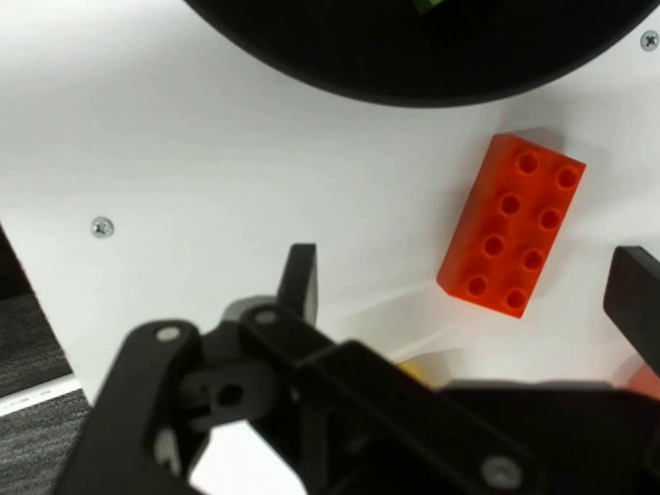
I want to know how far the red block seen at column 527, row 181 is from the camera.
19.5 cm or so.
What width must the gripper clear to close on the red block seen at column 527, row 181?
3.5 cm
Sanity check: how long is the red block seen at column 527, row 181 really?
6.1 cm.
